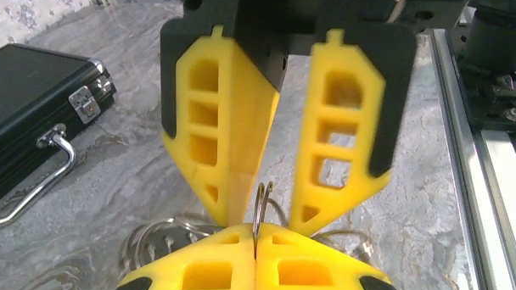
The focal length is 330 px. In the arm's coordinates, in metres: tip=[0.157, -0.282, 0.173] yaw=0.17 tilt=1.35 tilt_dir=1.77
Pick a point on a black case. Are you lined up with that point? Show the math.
Black case: pixel (25, 84)
Spot straight below the gripper: below the image
Gap right in the image ≈ -0.279 m
Gap up in the image ≈ 0.271 m
Image right, in the arm's axes = (cos(yaw), sin(yaw)) = (cos(0.17), sin(0.17)) = (0.986, 0.169)
Image up, in the arm's axes = (-sin(yaw), cos(yaw)) = (-0.169, 0.986)
Move = gap right × image right + gap up × image up = -0.279 × (0.986, 0.169) + 0.271 × (-0.169, 0.986) = (-0.321, 0.220) m
Goal = tip + move = (0.157, -0.282) + (-0.321, 0.220) = (-0.164, -0.062) m
Distance to move = √((-0.321)² + 0.220²) = 0.389 m
Lined up (within 0.02 m)? 0.389 ≥ 0.02, so no
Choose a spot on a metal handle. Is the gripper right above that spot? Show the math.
Metal handle: pixel (53, 138)
Spot straight below the gripper: below the image
Gap right in the image ≈ -0.236 m
Gap up in the image ≈ 0.213 m
Image right, in the arm's axes = (cos(yaw), sin(yaw)) = (cos(0.17), sin(0.17)) = (0.986, 0.169)
Image up, in the arm's axes = (-sin(yaw), cos(yaw)) = (-0.169, 0.986)
Move = gap right × image right + gap up × image up = -0.236 × (0.986, 0.169) + 0.213 × (-0.169, 0.986) = (-0.269, 0.170) m
Goal = tip + move = (0.157, -0.282) + (-0.269, 0.170) = (-0.112, -0.112) m
Distance to move = √((-0.269)² + 0.170²) = 0.318 m
Lined up (within 0.02 m)? 0.318 ≥ 0.02, so no
